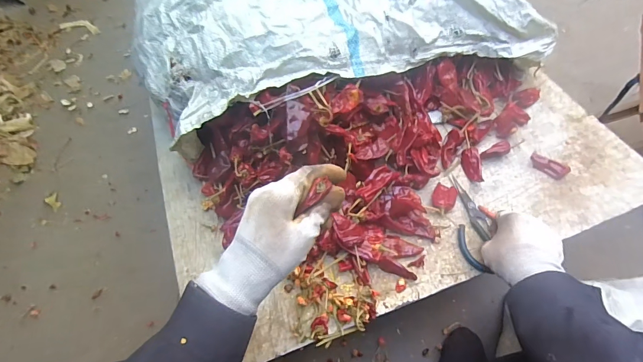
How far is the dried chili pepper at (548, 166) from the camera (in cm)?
61.0
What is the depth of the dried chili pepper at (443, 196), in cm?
59.4
